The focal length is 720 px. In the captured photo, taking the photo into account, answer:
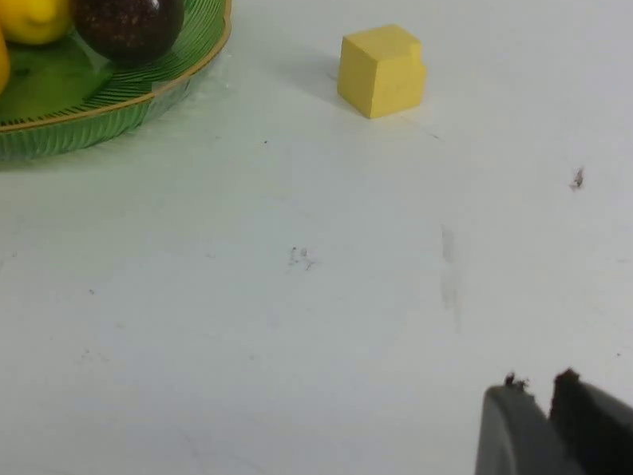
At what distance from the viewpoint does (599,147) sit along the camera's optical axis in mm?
391

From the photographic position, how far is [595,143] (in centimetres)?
39.5

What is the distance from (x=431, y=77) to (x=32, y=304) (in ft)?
0.880

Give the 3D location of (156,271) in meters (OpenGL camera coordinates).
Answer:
(-0.068, -0.015, -0.303)

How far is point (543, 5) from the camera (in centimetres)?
51.7

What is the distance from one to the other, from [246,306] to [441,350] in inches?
3.09

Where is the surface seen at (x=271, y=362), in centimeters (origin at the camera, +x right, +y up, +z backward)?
(-1.7, -4.7, -27.0)

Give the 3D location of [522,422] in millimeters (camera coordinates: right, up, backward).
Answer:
(25, -22, -89)

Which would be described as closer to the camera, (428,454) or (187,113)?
(428,454)

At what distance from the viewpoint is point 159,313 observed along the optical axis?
0.935 ft

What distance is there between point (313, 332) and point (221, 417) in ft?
0.174

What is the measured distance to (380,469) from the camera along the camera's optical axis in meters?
0.240

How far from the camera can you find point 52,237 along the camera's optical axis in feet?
1.034

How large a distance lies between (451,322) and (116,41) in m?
0.240

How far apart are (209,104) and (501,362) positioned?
8.56 inches

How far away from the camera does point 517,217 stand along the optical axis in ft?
1.130

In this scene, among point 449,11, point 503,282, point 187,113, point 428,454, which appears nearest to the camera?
point 428,454

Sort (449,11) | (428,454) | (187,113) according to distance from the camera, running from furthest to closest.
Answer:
(449,11), (187,113), (428,454)

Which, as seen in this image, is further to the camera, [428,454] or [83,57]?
[83,57]

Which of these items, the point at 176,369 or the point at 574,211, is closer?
the point at 176,369

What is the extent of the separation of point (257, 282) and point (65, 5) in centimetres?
21.8

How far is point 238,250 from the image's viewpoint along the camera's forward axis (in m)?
0.316

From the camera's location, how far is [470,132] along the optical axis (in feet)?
1.299
